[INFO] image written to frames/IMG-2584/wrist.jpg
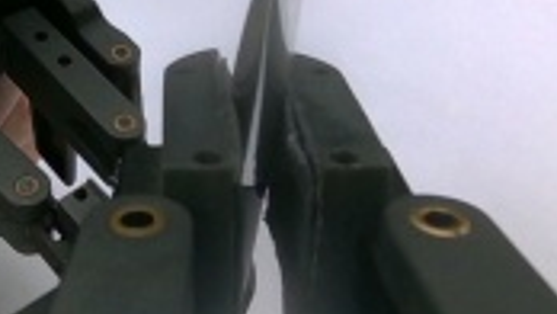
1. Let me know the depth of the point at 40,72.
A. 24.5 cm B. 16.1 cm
B. 16.1 cm
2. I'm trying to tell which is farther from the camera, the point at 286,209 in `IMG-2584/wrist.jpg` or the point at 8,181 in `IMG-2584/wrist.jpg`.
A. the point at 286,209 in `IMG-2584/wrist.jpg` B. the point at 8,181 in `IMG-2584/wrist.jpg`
B. the point at 8,181 in `IMG-2584/wrist.jpg`
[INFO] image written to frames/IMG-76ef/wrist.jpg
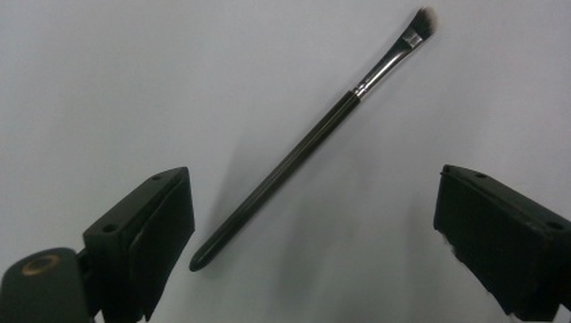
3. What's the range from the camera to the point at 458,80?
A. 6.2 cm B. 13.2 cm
B. 13.2 cm
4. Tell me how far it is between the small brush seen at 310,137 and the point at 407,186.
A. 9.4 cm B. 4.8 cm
B. 4.8 cm
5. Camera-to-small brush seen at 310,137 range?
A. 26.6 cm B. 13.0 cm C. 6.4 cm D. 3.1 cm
B. 13.0 cm
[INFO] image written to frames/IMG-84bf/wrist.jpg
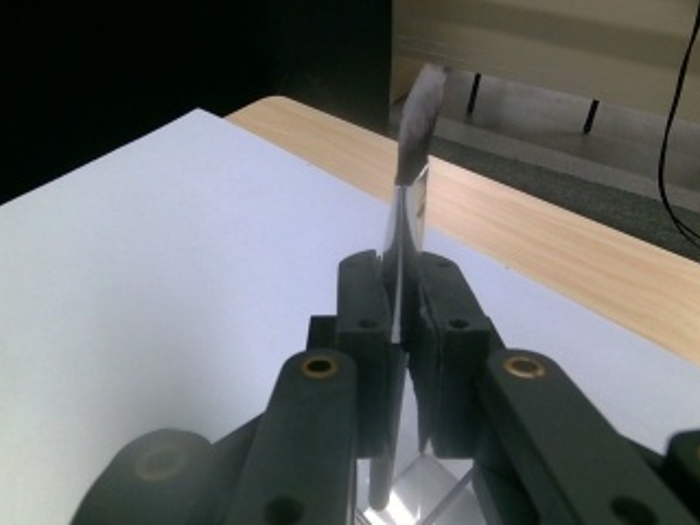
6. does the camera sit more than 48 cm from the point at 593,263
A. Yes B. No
B. No
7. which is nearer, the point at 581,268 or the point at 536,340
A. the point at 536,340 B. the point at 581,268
A. the point at 536,340
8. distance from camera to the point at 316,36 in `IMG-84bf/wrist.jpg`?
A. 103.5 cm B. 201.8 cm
A. 103.5 cm
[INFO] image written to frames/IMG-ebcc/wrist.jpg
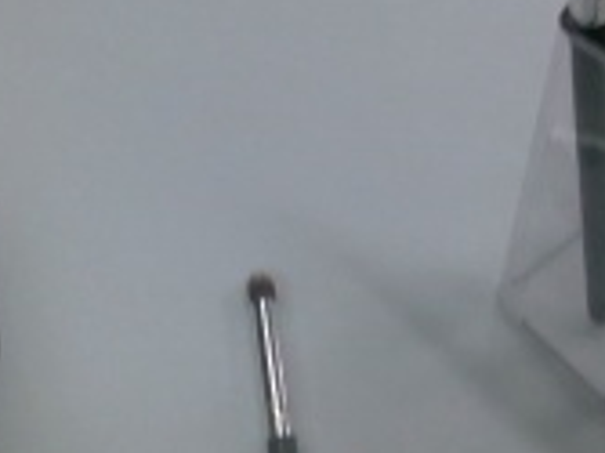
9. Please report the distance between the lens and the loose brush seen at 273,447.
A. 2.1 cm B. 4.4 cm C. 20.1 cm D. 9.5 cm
C. 20.1 cm
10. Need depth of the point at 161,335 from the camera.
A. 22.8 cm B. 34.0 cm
A. 22.8 cm
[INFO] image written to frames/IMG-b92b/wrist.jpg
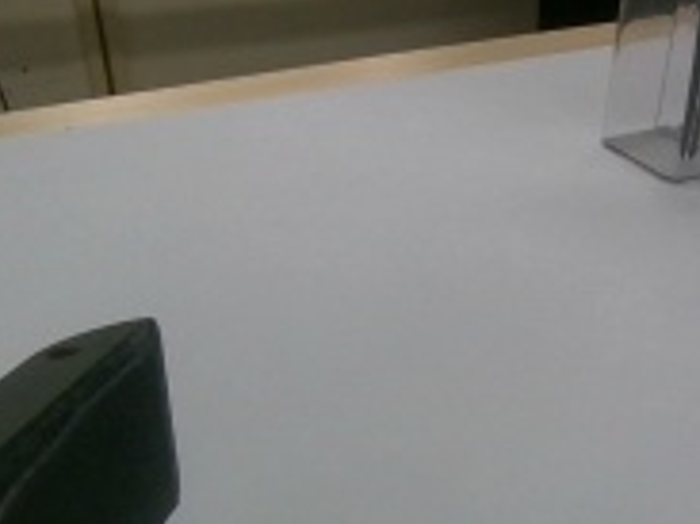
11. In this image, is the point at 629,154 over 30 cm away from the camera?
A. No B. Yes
B. Yes
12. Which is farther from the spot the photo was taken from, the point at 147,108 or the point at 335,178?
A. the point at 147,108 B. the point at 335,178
A. the point at 147,108
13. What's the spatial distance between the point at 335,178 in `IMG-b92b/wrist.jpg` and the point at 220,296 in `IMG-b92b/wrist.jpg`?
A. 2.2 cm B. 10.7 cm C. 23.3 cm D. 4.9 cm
B. 10.7 cm
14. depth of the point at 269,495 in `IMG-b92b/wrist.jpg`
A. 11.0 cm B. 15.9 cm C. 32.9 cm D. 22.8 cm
D. 22.8 cm
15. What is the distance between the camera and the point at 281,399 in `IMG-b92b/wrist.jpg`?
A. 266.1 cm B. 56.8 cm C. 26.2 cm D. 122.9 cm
C. 26.2 cm
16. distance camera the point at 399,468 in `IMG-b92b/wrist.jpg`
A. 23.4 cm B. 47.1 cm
A. 23.4 cm
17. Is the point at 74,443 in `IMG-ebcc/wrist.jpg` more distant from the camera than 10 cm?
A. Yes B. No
A. Yes
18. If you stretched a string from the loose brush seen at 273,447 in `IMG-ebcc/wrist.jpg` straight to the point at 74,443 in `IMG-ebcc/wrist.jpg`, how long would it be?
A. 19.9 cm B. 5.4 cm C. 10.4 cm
B. 5.4 cm
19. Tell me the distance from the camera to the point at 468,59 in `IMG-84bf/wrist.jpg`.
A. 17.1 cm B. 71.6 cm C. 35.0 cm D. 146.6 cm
D. 146.6 cm
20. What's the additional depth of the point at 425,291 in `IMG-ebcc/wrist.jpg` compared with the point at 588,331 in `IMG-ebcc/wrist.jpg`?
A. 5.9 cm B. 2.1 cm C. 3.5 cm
C. 3.5 cm
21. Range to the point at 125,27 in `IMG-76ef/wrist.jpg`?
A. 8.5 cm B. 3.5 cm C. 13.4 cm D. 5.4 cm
C. 13.4 cm
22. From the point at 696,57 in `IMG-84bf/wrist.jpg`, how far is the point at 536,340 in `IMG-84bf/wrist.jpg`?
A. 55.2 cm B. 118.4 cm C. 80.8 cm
B. 118.4 cm
